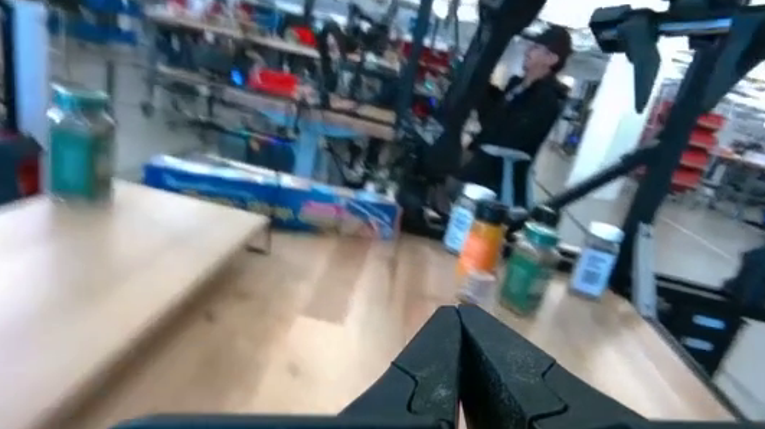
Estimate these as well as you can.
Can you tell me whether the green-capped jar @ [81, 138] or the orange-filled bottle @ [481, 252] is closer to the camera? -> Pretty sure it's the green-capped jar.
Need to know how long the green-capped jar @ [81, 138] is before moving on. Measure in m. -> Approximately 0.103m.
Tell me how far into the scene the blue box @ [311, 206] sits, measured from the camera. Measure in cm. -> The camera is 66.1cm from the blue box @ [311, 206].
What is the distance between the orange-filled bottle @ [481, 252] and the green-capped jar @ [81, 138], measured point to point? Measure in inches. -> It comes to 17.7in.
